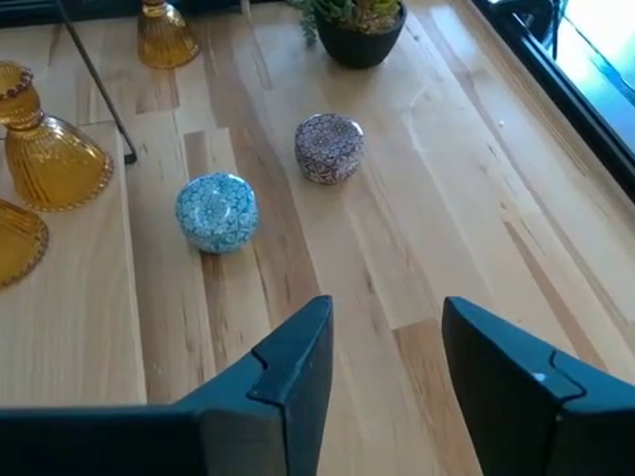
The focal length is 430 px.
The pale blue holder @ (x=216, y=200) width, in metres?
0.061
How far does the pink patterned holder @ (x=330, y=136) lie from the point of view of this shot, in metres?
0.385
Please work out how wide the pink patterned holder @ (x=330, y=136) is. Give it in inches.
2.3
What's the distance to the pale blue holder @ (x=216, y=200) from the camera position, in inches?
13.3
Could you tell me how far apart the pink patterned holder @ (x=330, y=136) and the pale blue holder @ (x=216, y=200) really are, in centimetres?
11.7
